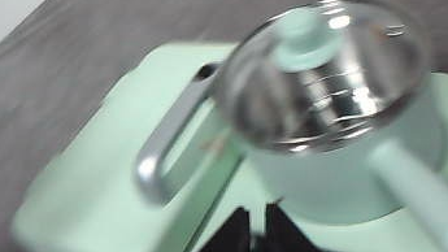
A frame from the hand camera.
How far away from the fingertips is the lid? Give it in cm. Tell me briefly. 29.8 centimetres from the fingertips.
